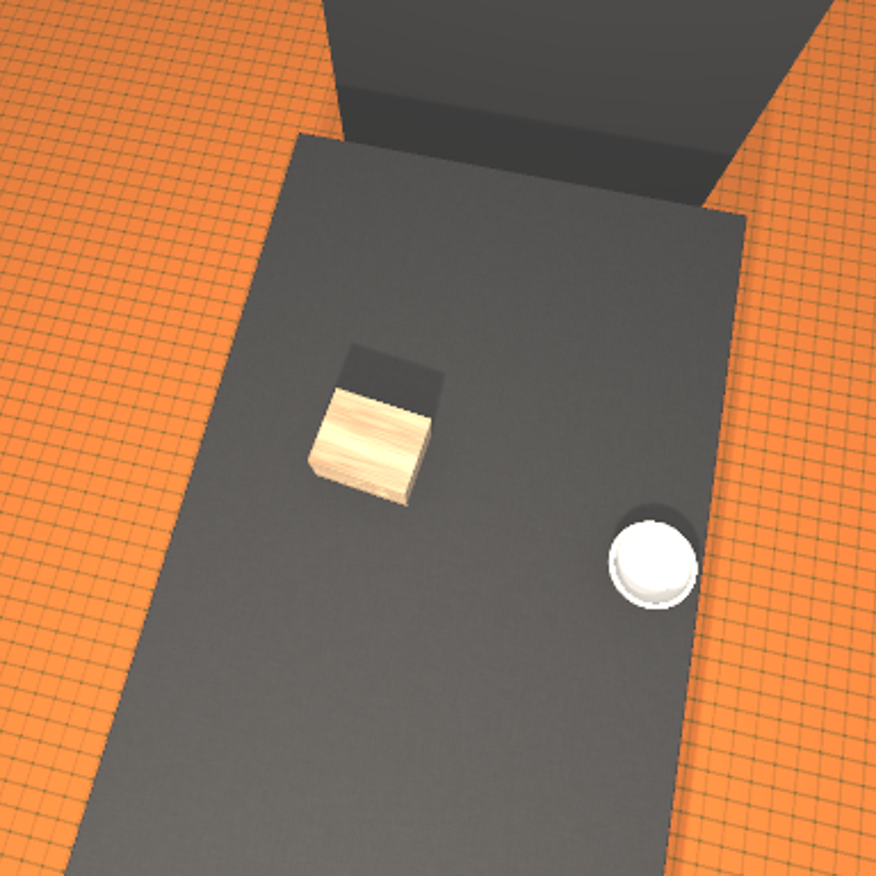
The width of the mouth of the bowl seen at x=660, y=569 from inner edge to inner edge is 72 millimeters.
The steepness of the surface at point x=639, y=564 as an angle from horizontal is 0 deg.
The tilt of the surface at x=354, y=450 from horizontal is 0 deg.
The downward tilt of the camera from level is 75 deg.
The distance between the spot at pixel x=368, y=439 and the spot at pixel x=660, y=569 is 303 millimeters.
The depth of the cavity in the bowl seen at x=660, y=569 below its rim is 17 millimeters.
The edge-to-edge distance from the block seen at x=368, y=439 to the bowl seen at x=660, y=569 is 196 millimeters.
